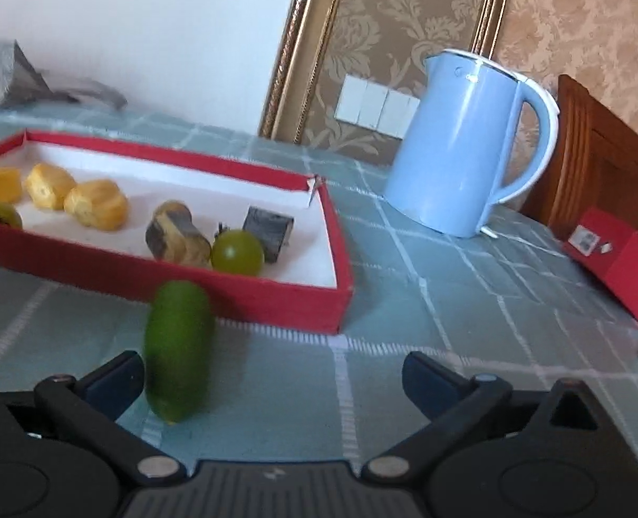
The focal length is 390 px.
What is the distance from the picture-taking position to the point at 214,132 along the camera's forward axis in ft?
1.974

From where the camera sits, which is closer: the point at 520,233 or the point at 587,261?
the point at 587,261

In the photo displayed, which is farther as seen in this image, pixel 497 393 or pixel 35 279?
pixel 35 279

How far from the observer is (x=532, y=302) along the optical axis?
390mm

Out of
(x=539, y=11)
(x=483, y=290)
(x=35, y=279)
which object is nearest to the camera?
(x=35, y=279)

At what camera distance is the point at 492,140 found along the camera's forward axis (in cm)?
45.6

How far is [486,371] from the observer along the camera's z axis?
0.855 ft

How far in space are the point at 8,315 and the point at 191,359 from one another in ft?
0.409

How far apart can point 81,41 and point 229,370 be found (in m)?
0.847

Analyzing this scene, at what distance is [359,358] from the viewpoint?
0.764 ft

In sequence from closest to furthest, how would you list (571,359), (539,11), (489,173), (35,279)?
1. (35,279)
2. (571,359)
3. (489,173)
4. (539,11)

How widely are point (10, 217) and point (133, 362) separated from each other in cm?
16.8

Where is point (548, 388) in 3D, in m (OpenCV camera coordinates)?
(0.185, 0.101, 0.262)

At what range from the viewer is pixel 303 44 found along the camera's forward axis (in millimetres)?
645

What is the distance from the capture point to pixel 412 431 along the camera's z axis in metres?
0.193

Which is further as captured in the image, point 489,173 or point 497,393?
point 489,173

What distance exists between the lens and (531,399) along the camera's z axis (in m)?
0.085

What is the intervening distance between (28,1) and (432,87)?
0.891 metres

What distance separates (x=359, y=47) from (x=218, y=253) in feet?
1.963

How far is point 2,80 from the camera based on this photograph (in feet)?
1.350

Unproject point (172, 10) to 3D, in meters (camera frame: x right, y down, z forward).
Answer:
(-0.289, -0.522, 0.657)

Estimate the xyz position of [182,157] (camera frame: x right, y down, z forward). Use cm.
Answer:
(-13.1, -10.0, 35.7)

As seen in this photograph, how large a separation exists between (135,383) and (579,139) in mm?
989
